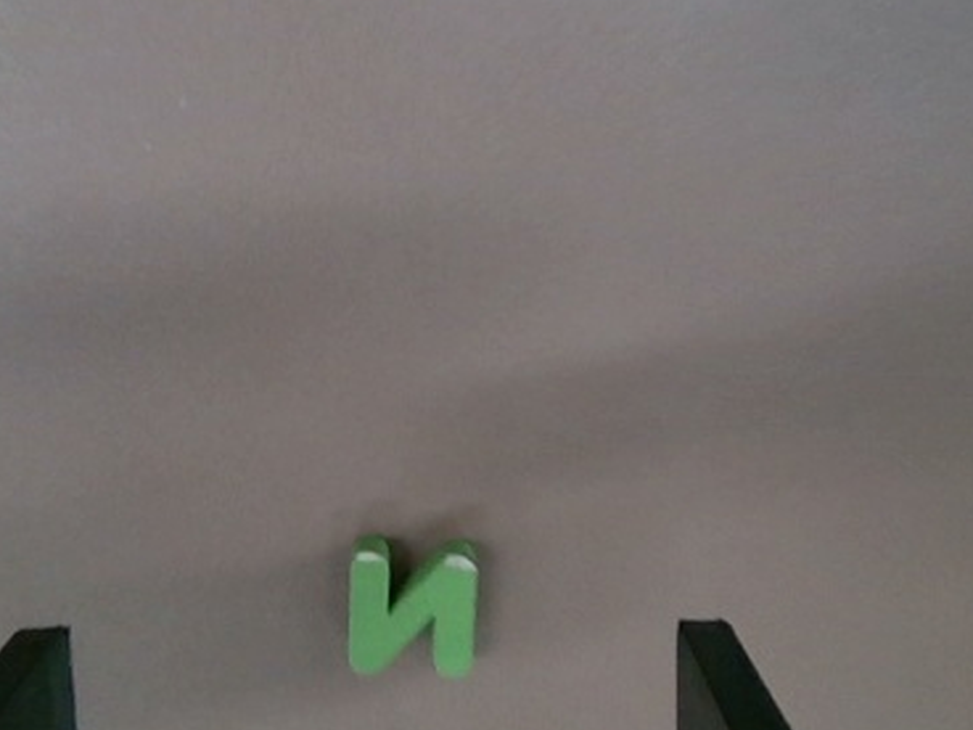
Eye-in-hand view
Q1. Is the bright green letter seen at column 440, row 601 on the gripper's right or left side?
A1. Pretty sure it's right.

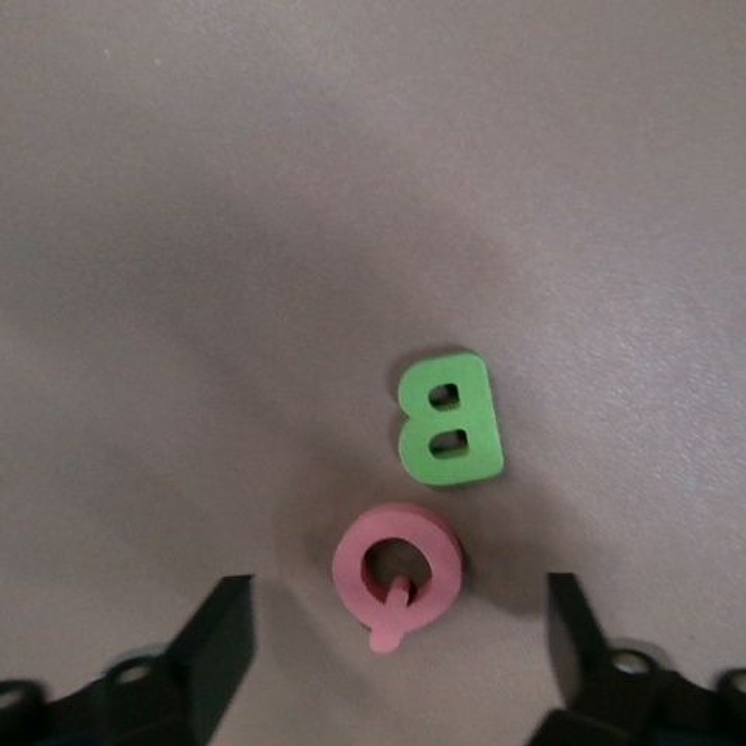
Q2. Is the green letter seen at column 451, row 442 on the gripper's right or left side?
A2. Pretty sure it's right.

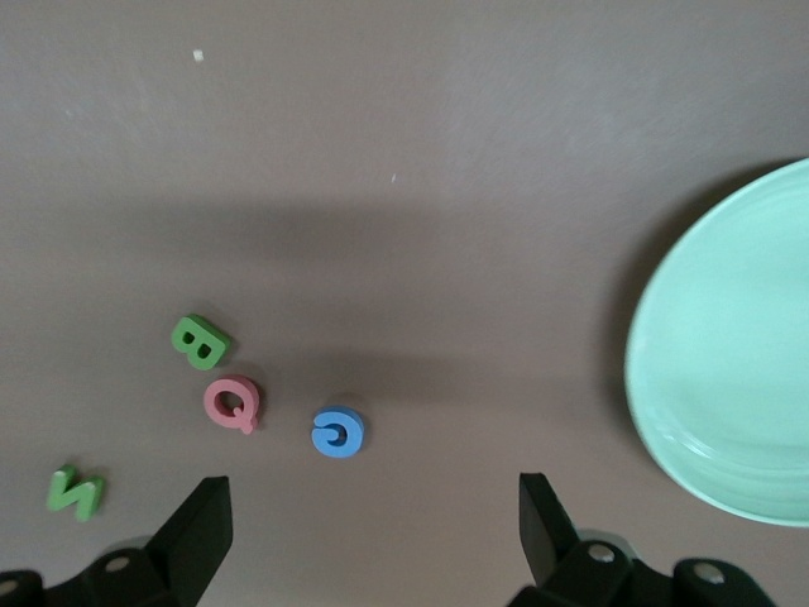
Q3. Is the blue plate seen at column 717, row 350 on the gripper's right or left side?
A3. Pretty sure it's right.

